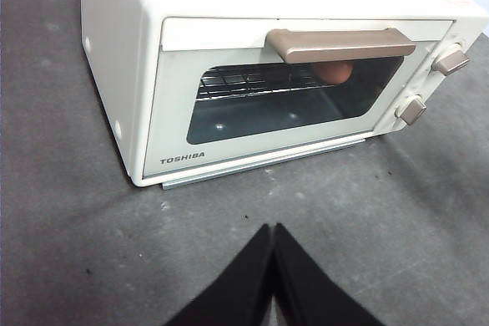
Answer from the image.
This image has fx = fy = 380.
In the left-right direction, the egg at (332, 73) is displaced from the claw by 5.8 cm to the right.
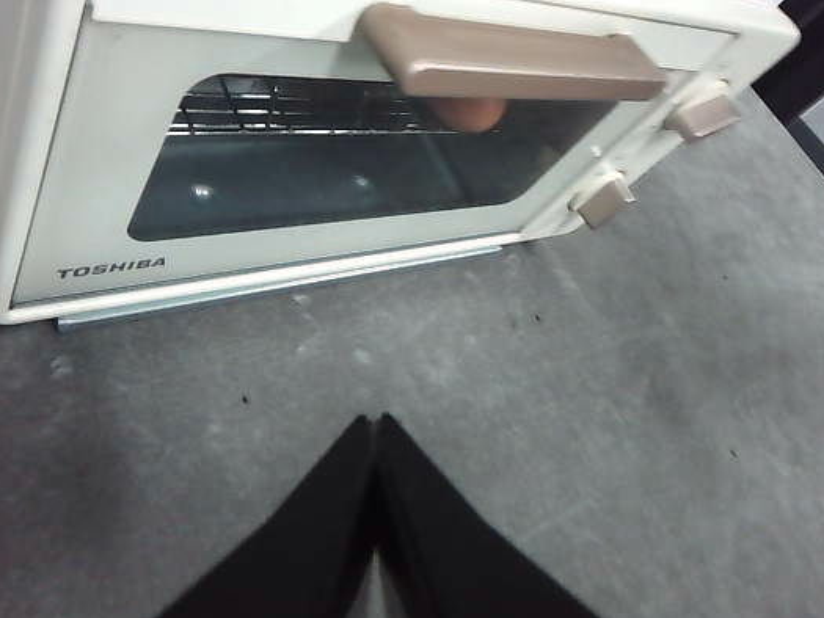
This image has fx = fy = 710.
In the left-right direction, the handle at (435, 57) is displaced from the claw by 1.5 cm to the right.
